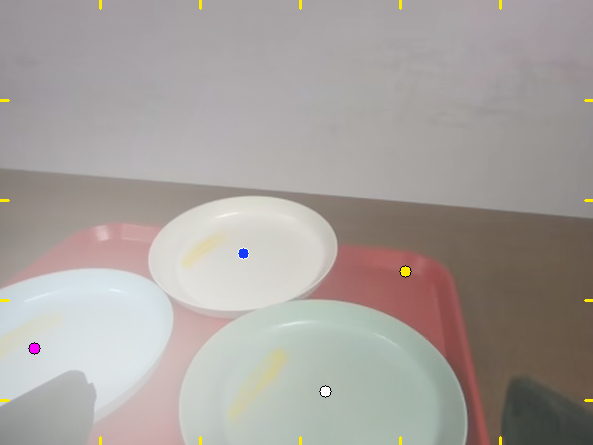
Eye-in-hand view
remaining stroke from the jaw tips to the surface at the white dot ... 16.4 centimetres
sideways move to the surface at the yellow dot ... right 11.2 centimetres
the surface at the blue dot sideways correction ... left 5.7 centimetres
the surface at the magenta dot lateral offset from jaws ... left 21.1 centimetres
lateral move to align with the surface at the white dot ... right 2.1 centimetres
